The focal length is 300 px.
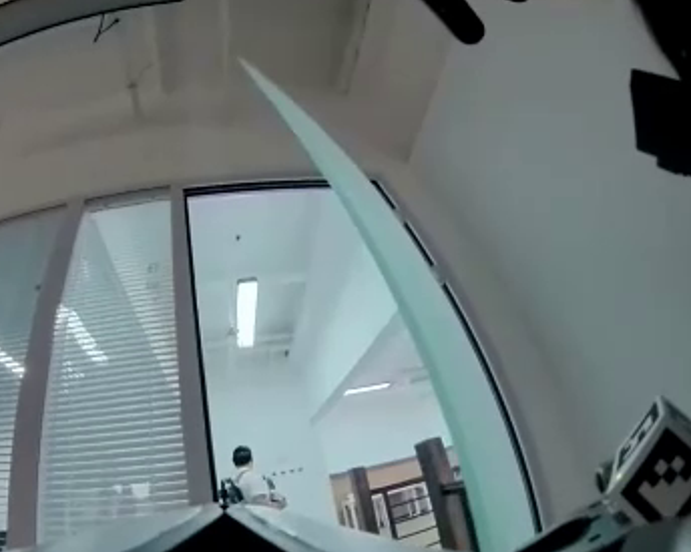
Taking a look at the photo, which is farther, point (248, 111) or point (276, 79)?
point (276, 79)

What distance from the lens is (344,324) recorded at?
125.80 inches

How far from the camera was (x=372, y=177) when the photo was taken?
5.040 ft

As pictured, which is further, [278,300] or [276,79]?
[278,300]

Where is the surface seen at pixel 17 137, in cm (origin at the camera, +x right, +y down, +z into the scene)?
(-208.2, -118.8, 130.2)

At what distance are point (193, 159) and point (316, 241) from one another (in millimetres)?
2327

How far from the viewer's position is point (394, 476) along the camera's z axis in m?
3.660

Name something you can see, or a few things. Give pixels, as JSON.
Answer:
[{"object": "distant person", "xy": [242, 470]}]

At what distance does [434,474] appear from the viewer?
5.791ft

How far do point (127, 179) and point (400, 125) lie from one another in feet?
5.553

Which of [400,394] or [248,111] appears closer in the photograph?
[248,111]

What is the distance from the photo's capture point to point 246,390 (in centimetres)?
386.7

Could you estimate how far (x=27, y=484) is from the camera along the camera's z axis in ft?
1.038

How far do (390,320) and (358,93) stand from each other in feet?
5.822

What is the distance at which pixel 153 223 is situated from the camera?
0.993 meters

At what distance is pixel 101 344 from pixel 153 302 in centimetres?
20.3

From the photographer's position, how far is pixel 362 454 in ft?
12.419

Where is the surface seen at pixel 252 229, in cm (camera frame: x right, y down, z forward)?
(-94.2, -51.1, 314.0)
